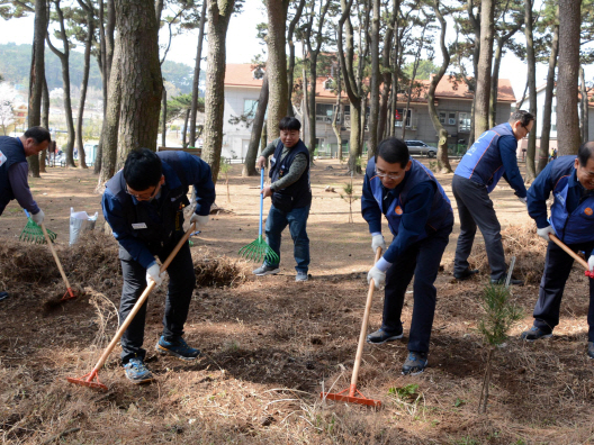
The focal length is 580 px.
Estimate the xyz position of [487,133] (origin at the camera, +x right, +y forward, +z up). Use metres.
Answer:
(1.80, 5.52, 0.84)

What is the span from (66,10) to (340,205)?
1784 centimetres

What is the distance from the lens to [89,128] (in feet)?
235

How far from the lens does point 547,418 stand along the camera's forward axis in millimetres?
3139

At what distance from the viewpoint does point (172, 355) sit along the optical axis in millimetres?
3874

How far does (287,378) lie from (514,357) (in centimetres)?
157

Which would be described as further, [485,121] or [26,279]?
[485,121]

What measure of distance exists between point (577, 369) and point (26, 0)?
24.3 meters

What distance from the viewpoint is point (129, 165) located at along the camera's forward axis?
2.99m

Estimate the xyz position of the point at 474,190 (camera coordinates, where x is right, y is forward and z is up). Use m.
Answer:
(1.65, 5.46, 0.30)

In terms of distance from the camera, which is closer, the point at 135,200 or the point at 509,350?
the point at 135,200

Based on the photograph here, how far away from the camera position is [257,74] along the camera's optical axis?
35.0 meters

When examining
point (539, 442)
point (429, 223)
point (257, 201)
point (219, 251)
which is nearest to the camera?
point (539, 442)

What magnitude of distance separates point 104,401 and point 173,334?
71 centimetres

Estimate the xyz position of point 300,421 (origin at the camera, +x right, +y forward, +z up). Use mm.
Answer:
(20, 2981, -1020)

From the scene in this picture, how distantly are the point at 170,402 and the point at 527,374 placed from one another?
7.25ft

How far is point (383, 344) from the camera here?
13.8ft

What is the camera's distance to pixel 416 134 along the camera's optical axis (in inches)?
1999

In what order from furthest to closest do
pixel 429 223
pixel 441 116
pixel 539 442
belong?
pixel 441 116 → pixel 429 223 → pixel 539 442

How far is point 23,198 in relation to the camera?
4.60 m

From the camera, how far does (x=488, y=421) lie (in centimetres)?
302

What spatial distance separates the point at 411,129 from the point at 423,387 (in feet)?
161

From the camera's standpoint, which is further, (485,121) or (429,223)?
(485,121)
